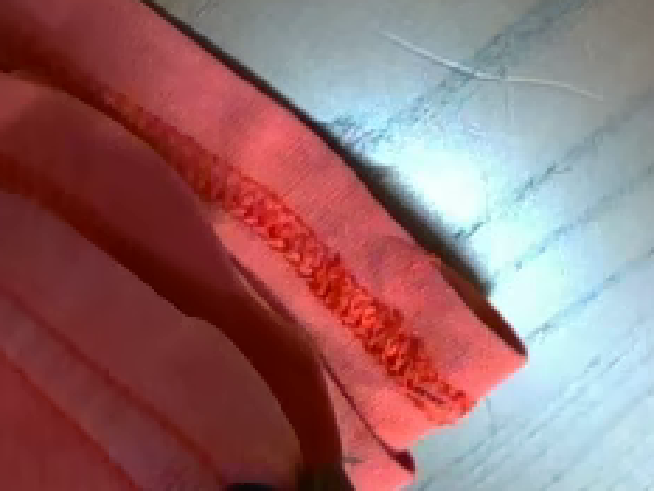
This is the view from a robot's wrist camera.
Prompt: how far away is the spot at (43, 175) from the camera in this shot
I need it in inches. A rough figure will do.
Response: Around 5 in

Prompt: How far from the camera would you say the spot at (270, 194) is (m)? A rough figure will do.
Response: Around 0.14 m

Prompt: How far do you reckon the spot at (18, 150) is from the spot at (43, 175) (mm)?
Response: Around 5 mm

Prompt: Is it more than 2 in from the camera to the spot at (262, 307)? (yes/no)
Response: Yes

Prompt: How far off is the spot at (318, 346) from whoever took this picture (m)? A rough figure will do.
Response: Around 0.15 m

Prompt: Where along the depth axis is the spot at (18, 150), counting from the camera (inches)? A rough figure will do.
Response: Around 5 in

